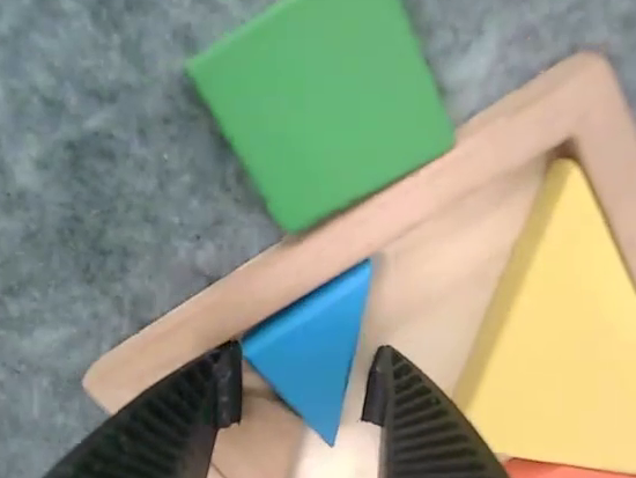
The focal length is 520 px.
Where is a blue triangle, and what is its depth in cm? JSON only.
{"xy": [316, 352], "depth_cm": 11.6}
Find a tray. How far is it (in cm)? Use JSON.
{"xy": [199, 330], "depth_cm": 11.9}
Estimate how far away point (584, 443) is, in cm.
12.6
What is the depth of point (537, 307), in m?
0.110
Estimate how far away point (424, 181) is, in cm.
10.3
